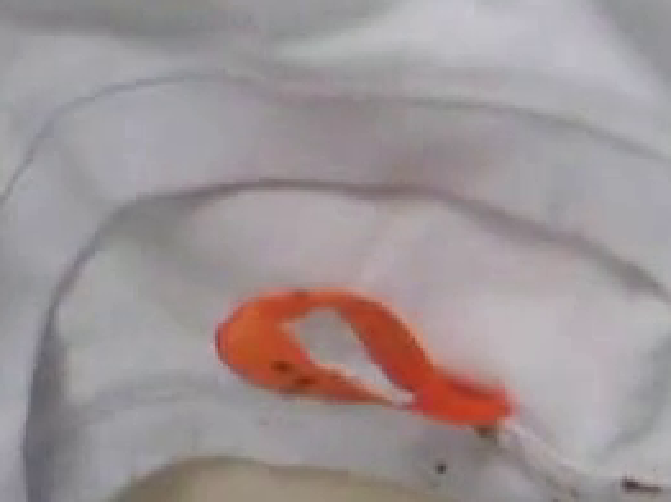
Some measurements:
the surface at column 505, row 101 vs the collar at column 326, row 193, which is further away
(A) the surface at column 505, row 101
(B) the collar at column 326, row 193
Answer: B
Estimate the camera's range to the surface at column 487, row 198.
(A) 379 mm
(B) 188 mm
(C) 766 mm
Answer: B
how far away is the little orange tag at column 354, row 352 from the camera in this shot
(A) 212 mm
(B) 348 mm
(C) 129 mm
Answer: A
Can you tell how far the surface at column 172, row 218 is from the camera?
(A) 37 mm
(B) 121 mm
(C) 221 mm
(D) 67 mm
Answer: C
